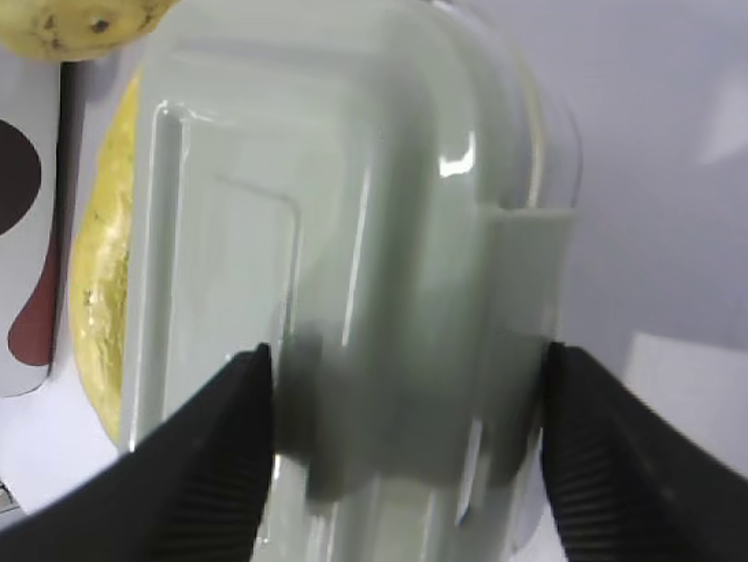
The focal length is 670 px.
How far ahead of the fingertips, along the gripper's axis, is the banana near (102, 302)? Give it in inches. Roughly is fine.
4
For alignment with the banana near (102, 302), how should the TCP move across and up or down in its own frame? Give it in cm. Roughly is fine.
10 left; 3 down
